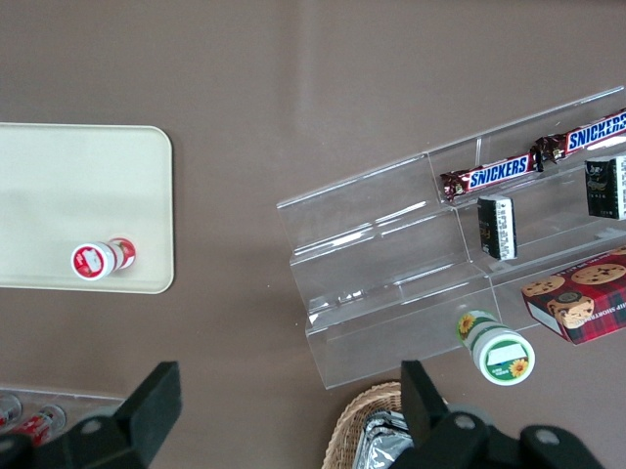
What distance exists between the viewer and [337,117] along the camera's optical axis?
573 millimetres

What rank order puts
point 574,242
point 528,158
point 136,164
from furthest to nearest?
point 136,164 > point 574,242 > point 528,158

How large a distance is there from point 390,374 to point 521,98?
46.2 cm

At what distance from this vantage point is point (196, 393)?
644 mm

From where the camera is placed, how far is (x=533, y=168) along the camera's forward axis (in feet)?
1.655

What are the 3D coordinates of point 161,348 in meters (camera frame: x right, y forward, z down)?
(-0.256, 0.635, 0.191)

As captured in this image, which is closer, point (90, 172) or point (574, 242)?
point (574, 242)

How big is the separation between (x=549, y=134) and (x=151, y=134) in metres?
0.573

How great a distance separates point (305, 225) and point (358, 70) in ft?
0.782

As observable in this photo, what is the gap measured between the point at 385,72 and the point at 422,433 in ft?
1.762

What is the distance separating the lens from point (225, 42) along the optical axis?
56.6 cm

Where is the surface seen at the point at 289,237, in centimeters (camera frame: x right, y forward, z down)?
(-4.6, 59.8, 1.0)

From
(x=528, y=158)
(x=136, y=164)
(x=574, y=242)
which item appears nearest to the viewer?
(x=528, y=158)

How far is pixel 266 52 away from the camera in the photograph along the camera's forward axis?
1.854ft

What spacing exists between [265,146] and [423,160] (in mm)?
235

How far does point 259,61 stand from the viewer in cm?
56.7

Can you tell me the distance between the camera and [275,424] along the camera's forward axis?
0.643 meters

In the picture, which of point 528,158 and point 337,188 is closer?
point 528,158

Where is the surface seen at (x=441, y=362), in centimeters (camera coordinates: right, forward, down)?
(19.5, 61.9, 20.8)

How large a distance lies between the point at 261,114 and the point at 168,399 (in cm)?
50.3

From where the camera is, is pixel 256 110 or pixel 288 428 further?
pixel 288 428

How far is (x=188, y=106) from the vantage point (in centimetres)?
58.3

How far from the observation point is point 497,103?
0.562m
